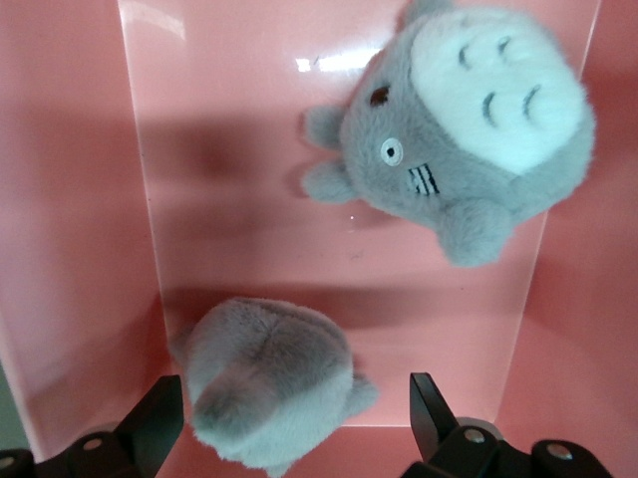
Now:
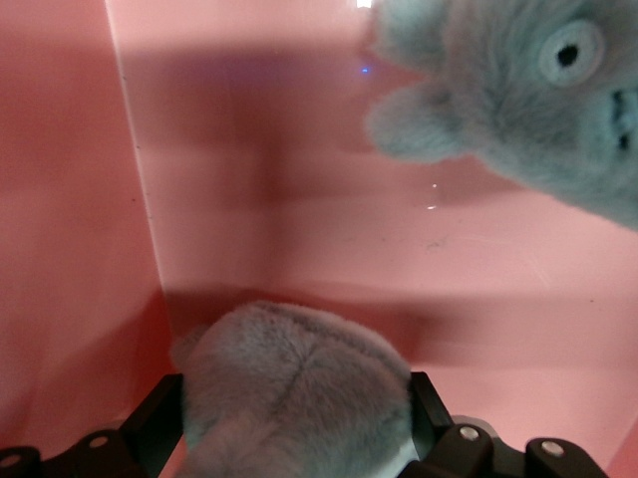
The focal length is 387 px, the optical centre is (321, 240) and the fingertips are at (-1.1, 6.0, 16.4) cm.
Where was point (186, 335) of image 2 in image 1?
[180, 330]
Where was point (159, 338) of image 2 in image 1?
[158, 334]
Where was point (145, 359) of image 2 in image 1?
[148, 350]
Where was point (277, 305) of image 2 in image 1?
[248, 299]
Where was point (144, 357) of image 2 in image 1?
[148, 348]
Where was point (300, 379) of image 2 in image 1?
[269, 341]
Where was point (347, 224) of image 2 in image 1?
[296, 244]
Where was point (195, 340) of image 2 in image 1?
[188, 332]
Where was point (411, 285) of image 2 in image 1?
[342, 283]
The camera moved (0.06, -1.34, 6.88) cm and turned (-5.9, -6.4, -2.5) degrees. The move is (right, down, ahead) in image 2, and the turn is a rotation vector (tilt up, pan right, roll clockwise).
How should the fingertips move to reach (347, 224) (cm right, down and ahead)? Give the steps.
In image 1: (296, 244)
Lens distortion: small
With the camera's turn undone = (296, 244) rotated by (5.9, 6.4, 2.5) degrees = (340, 204)
Disparity in y = 204 − 224 = -20 px
Pixels from centre = 204 − 240 = -36 px
Depth = (focal length × move down − pixels from centre × move ahead) ÷ disparity = (387 × (-1.34) − (-36) × 6.88) ÷ (-20) = (-518.58 − (-247.68)) ÷ (-20) = -270.9 ÷ (-20) = 13.5 cm
Right of the camera = (x − centre x) × depth ÷ focal length = (347 − 321) × 13.5 ÷ 387 = 0.9 cm
Down from the camera = (y − centre y) × depth ÷ focal length = (224 − 240) × 13.5 ÷ 387 = -0.6 cm
From the fingertips = (right, down, depth) − fingertips = (0.9, -0.6, 13.5) − (-1.1, 6.0, 16.4) = (2.0, -6.6, -2.9) cm
Between the fingers? no
